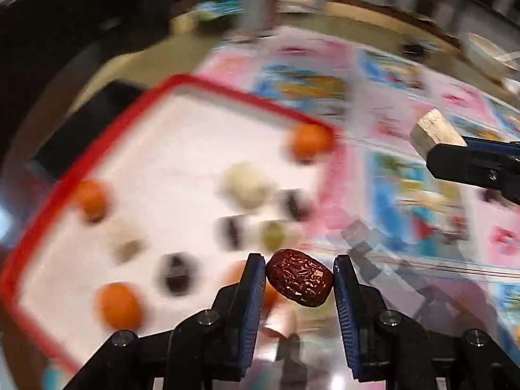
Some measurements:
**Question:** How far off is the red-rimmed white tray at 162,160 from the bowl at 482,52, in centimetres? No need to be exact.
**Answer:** Approx. 79 cm

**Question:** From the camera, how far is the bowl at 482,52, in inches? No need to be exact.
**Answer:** Approx. 24 in

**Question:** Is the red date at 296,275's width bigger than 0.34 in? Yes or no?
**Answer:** Yes

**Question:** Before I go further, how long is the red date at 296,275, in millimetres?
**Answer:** Approx. 28 mm

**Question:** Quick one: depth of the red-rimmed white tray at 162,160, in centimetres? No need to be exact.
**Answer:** Approx. 26 cm

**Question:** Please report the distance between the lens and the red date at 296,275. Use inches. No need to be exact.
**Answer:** Approx. 5 in

